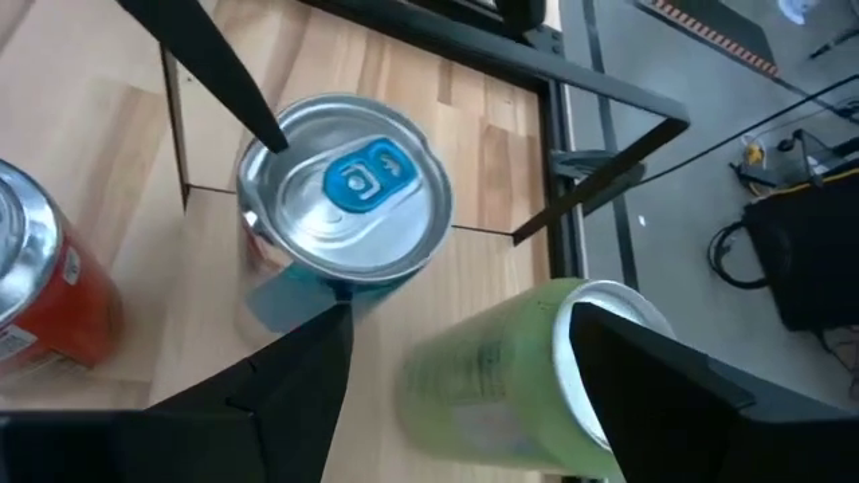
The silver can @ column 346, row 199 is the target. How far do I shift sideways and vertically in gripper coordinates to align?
The in-plane displacement from the gripper axis to the silver can @ column 346, row 199 amounts to 3.1 centimetres to the left and 2.8 centimetres up.
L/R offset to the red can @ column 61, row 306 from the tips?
13.4 centimetres to the left, roughly.
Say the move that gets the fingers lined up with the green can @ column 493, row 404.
Shift it 1.1 centimetres to the right and 4.6 centimetres down.
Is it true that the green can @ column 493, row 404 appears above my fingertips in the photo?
No.
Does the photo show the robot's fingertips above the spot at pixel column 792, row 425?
Yes.
